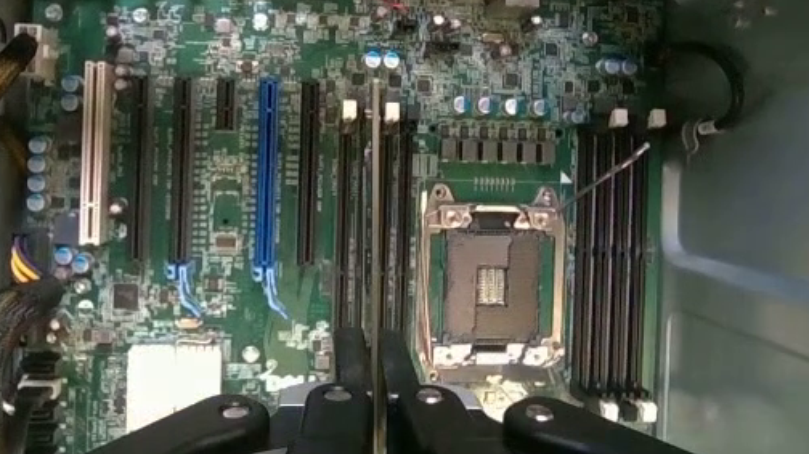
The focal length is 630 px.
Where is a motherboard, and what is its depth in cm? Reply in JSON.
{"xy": [267, 172], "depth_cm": 30.6}
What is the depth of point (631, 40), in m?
0.331
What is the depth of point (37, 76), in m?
0.289
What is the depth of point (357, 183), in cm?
31.6
